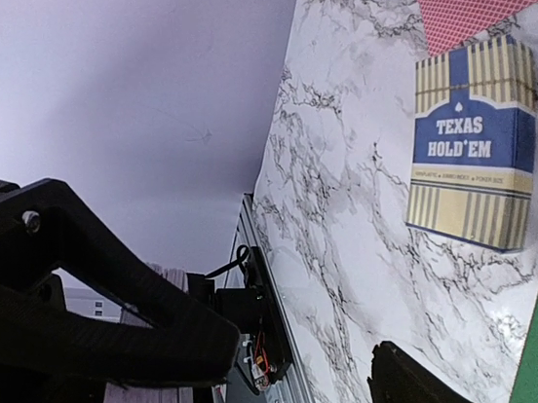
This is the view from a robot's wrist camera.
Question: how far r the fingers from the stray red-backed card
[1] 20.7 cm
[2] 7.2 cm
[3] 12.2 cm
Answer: [1]

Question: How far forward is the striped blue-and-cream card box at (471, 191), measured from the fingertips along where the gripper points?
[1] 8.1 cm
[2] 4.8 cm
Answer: [2]

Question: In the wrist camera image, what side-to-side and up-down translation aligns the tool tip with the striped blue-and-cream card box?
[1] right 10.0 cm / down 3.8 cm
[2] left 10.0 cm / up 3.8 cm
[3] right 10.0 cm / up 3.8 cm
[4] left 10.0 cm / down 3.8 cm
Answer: [3]

